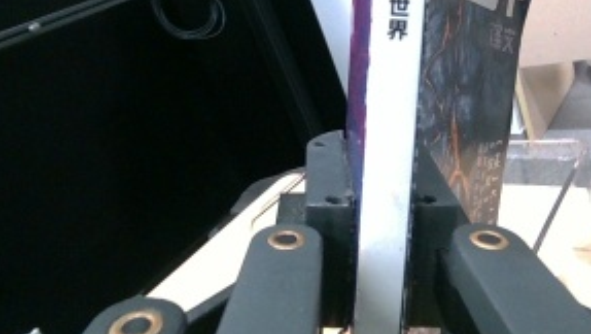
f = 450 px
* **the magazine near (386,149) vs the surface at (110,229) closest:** The magazine near (386,149)
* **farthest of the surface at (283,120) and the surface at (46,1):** The surface at (283,120)
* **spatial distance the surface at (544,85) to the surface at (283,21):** 1.08 meters
